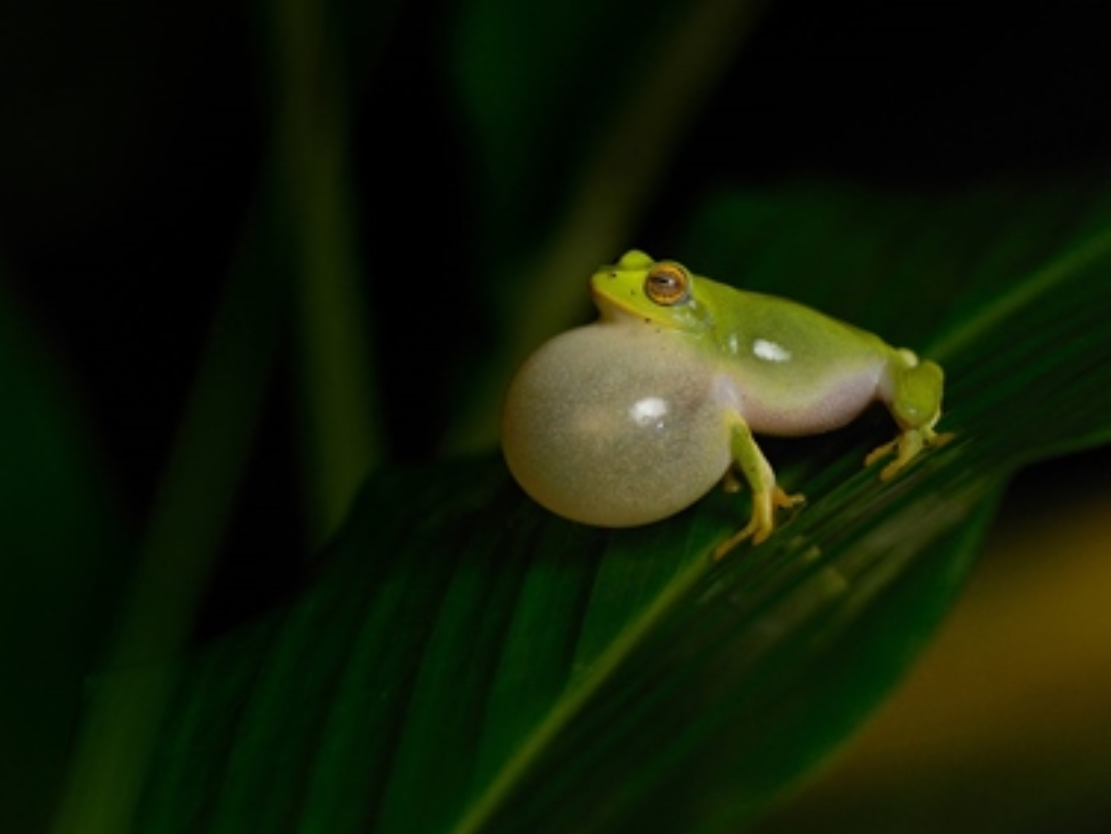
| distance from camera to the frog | 201 millimetres |
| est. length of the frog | 36 millimetres |
